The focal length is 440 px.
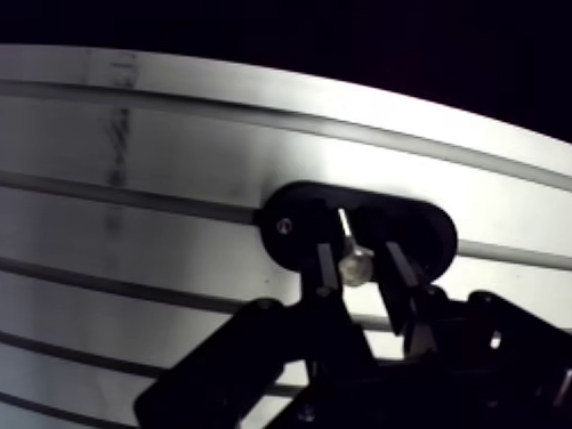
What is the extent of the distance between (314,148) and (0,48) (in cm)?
18.1

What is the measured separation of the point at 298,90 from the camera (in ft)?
0.679

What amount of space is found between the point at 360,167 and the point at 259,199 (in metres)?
0.053

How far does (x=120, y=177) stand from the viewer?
0.685 feet

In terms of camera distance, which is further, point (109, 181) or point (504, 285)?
point (504, 285)

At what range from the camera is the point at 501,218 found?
229 millimetres

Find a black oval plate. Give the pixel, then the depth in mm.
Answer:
[296, 223], 210 mm

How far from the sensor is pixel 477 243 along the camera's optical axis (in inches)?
9.28

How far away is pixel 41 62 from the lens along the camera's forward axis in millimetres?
193

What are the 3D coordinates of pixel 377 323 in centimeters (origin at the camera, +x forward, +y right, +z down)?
(24.0, 5.2, 6.2)

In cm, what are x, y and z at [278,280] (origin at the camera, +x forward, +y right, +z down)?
(22.6, -0.4, 3.4)

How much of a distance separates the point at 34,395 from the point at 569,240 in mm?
357

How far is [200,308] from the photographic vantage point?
0.748ft

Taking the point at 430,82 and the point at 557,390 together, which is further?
the point at 430,82

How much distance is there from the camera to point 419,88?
0.699ft

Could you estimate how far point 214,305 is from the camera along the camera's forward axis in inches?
9.09

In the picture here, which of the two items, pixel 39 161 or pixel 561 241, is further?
pixel 561 241

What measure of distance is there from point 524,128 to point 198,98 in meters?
0.180
